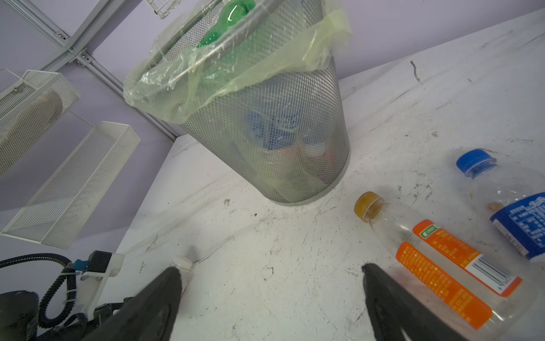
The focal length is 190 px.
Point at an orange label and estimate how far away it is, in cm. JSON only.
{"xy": [472, 309], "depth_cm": 16.5}
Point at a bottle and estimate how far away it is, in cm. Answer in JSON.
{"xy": [485, 294], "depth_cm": 16.0}
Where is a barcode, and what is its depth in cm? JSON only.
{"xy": [494, 276], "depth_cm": 16.3}
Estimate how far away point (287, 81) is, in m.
0.182
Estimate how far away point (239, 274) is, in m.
0.347
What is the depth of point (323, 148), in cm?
27.5
